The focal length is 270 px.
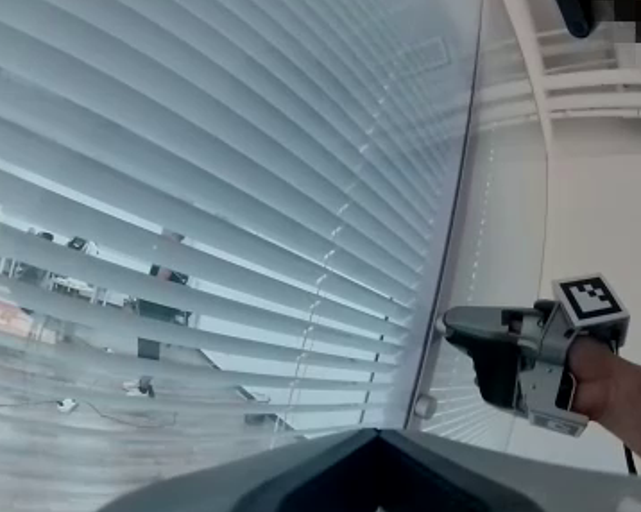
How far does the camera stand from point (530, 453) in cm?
80.9

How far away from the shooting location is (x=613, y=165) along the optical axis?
3.650ft

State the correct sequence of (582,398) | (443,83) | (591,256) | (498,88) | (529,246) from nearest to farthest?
(582,398) → (443,83) → (498,88) → (529,246) → (591,256)

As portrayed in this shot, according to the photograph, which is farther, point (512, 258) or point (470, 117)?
point (512, 258)

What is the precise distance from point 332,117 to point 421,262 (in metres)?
0.204

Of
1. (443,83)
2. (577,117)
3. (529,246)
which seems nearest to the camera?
(443,83)

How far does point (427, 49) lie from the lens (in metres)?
0.343

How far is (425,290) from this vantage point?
33.2cm

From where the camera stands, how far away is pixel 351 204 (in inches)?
10.12

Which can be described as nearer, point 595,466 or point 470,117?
point 470,117

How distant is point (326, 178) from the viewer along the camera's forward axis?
237 millimetres

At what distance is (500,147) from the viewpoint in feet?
1.864

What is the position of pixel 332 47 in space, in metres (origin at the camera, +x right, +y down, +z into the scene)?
(0.003, -0.200, 0.232)

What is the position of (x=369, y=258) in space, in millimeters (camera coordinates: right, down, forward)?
(50, 2, 274)

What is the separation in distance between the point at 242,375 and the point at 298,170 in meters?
0.162

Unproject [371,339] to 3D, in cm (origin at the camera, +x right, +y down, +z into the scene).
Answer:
(5.3, 9.0, 27.7)

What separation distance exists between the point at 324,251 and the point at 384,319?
0.112 metres

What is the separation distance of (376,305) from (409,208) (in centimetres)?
12.5

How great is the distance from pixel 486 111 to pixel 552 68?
181.6cm

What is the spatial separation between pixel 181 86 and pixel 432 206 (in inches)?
12.13

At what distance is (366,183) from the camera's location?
269 millimetres

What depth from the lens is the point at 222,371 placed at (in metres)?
0.178

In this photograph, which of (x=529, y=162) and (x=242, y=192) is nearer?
(x=242, y=192)
